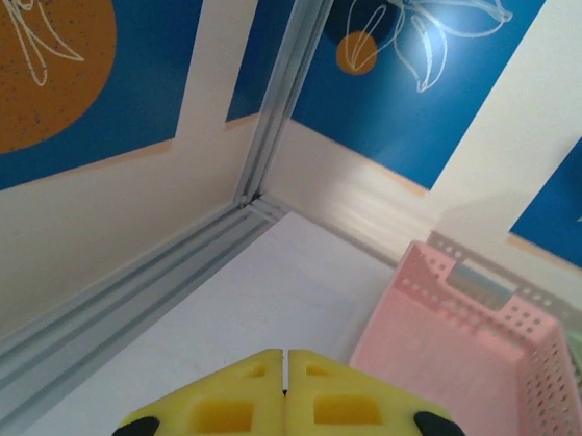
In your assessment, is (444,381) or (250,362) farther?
(444,381)

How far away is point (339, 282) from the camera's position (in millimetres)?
568

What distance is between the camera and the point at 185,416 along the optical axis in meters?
0.06

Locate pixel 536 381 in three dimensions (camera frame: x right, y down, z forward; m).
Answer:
(0.287, 0.191, 0.480)

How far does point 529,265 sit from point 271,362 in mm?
622

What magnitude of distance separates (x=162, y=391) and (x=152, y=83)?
28.2 centimetres

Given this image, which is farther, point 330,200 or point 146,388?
point 330,200

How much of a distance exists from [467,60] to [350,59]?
15.9cm

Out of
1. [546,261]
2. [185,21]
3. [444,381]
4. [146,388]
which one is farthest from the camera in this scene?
[546,261]

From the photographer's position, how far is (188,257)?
0.53 metres

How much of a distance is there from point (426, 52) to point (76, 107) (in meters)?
0.45

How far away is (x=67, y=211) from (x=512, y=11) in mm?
550

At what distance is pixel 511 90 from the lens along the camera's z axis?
529 mm

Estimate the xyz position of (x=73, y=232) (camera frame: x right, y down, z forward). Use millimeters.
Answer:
(-211, 14, 390)

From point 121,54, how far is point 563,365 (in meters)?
0.54

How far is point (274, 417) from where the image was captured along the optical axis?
0.06 m

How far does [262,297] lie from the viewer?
1.611ft

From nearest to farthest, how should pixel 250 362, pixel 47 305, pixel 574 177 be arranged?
1. pixel 250 362
2. pixel 47 305
3. pixel 574 177

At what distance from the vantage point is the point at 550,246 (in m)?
0.57

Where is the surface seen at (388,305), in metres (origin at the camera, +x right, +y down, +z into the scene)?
(0.133, 0.119, 0.559)

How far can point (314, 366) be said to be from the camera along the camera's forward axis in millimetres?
82

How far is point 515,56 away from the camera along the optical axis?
0.52 meters

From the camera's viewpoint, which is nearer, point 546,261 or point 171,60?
point 171,60
